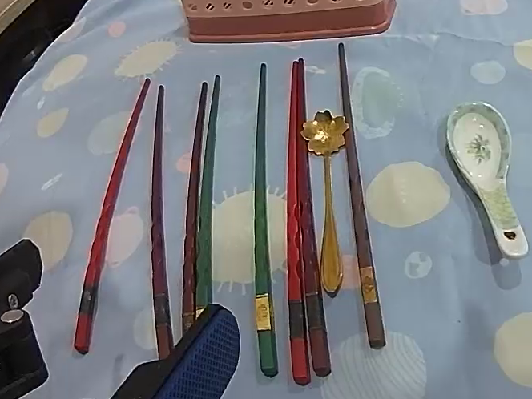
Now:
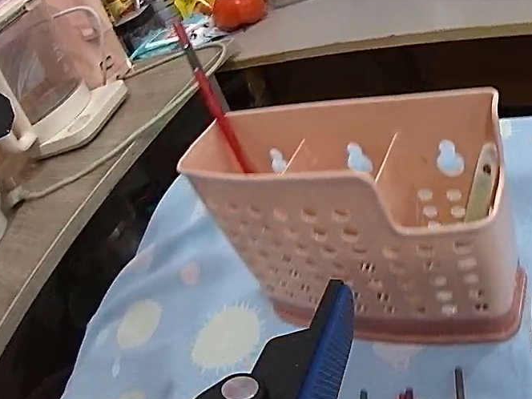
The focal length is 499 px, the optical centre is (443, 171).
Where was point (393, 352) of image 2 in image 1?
[287, 43]
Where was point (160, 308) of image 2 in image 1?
[86, 57]
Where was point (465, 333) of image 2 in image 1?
[345, 26]
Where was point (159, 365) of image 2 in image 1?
[83, 88]
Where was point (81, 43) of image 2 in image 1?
out of view
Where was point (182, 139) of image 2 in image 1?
out of view
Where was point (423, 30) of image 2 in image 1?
out of view
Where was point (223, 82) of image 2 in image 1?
out of view
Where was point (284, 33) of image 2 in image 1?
out of view
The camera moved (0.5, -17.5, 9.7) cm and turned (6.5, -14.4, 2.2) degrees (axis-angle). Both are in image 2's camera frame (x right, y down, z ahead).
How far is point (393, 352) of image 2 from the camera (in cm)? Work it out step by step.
Match in image 1: (287, 43)
Lens distortion: too large to triangulate
Depth by eye ≈ 31.3 cm
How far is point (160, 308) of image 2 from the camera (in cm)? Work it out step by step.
Match in image 1: (86, 57)
Lens distortion: too large to triangulate
Depth by eye ≈ 37.9 cm
